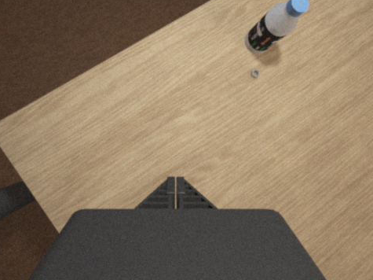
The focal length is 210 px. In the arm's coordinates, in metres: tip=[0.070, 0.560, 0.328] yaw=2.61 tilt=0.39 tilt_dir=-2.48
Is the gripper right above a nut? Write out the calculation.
Nut: pixel (257, 73)
Where the gripper would land: (155, 159)
Offset right in the picture ≈ 0.214 m
Offset up in the picture ≈ 0.180 m
Picture right, in the arm's axes = (cos(yaw), sin(yaw)) = (cos(2.61), sin(2.61)) = (-0.862, 0.507)
Picture up, in the arm's axes = (-sin(yaw), cos(yaw)) = (-0.507, -0.862)
Move = offset right × picture right + offset up × picture up = 0.214 × (-0.862, 0.507) + 0.180 × (-0.507, -0.862) = (-0.276, -0.047) m
Target = tip + move = (0.070, 0.560) + (-0.276, -0.047) = (-0.206, 0.513) m
Length of the move = √((-0.276)² + (-0.047)²) = 0.280 m
Lined up (within 0.02 m)? 0.280 ≥ 0.02, so no
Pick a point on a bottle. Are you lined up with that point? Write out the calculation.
Bottle: pixel (275, 24)
Where the gripper would land: (155, 159)
Offset right in the picture ≈ 0.198 m
Offset up in the picture ≈ 0.236 m
Picture right, in the arm's axes = (cos(yaw), sin(yaw)) = (cos(2.61), sin(2.61)) = (-0.862, 0.507)
Picture up, in the arm's axes = (-sin(yaw), cos(yaw)) = (-0.507, -0.862)
Move = offset right × picture right + offset up × picture up = 0.198 × (-0.862, 0.507) + 0.236 × (-0.507, -0.862) = (-0.290, -0.103) m
Target = tip + move = (0.070, 0.560) + (-0.290, -0.103) = (-0.220, 0.457) m
Length of the move = √((-0.290)² + (-0.103)²) = 0.308 m
Lined up (within 0.02 m)? 0.308 ≥ 0.02, so no
